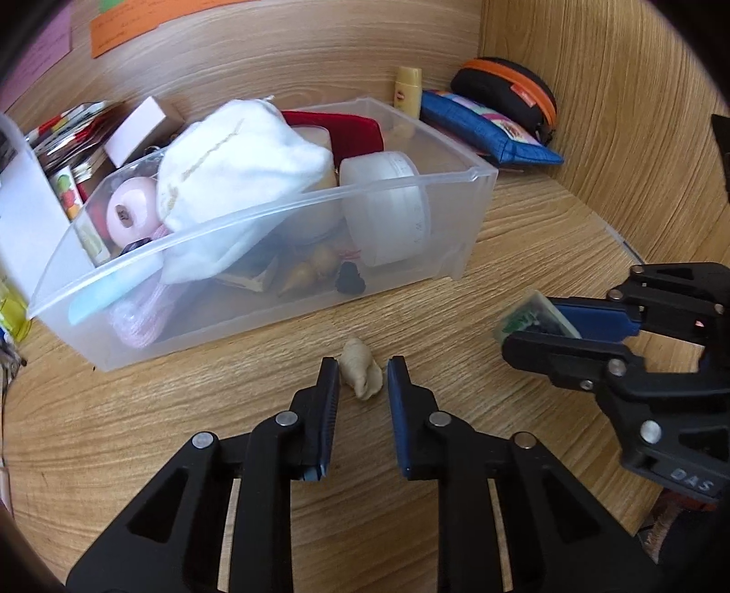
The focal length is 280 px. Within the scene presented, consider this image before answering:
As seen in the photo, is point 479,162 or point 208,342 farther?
point 208,342

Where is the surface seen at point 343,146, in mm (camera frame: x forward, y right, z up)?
(172, -15, 101)

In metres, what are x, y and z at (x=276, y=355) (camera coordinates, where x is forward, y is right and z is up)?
(0.141, -0.047, -0.032)

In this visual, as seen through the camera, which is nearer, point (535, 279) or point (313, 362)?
point (313, 362)

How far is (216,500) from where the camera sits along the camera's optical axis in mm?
51

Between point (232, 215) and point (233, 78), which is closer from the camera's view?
point (232, 215)

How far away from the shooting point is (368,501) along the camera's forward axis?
0.312 ft

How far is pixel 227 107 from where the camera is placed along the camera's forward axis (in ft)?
0.352

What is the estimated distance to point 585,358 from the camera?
2.99 inches

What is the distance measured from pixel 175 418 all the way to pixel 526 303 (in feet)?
0.584

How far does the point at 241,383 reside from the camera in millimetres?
129

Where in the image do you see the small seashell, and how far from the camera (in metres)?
(362, 373), 0.128 metres

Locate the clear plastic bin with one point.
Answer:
(256, 214)

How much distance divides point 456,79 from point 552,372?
391 mm

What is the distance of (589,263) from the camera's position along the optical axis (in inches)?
7.55

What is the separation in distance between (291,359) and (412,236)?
0.286 ft

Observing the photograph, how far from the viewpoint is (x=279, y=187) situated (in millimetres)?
106

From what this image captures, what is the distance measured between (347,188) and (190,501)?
0.113 m

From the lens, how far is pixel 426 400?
9.0 centimetres
